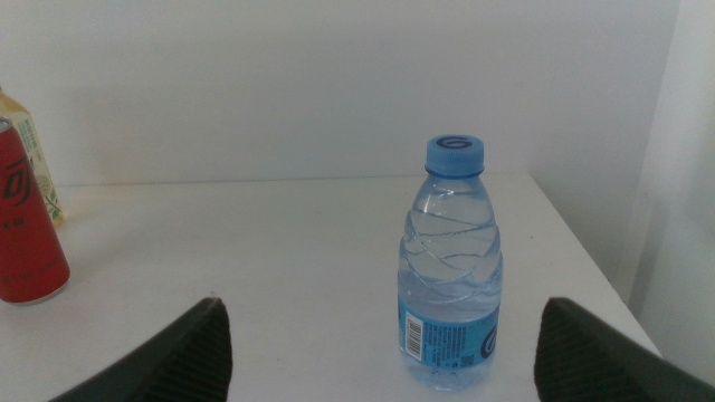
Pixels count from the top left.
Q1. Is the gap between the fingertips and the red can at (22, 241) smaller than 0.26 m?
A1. no

